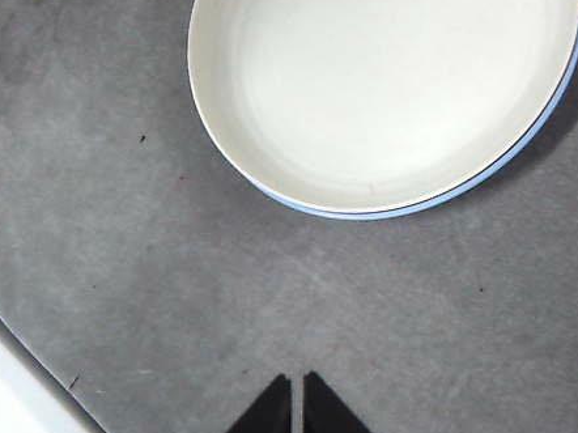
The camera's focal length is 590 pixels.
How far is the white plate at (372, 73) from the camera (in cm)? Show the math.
Actual size: about 20.1 cm
Edges: (191, 79), (566, 79)
Size in pixels = 566 - 191 = 375 px
Depth = focal length * actual size / size in pixels = 590 * 20.1 / 375 = 31.6 cm
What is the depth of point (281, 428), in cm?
9.8
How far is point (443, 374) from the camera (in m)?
0.29
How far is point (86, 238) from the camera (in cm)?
38.2
